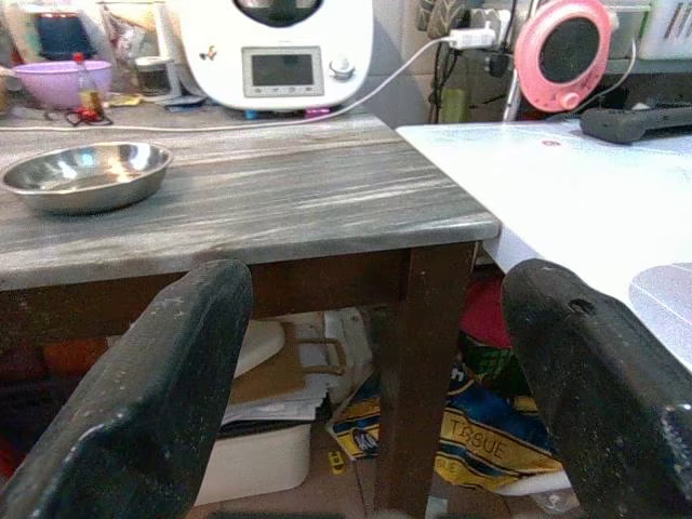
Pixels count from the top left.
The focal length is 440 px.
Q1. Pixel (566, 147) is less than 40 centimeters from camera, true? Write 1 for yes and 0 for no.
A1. 0

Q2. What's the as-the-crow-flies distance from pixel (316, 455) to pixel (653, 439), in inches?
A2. 40 inches

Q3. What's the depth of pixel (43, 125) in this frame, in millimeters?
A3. 648 millimeters

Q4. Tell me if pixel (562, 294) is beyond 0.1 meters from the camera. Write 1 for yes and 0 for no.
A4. 0

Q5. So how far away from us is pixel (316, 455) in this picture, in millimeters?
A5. 973 millimeters

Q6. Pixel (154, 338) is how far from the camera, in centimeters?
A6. 7 centimeters

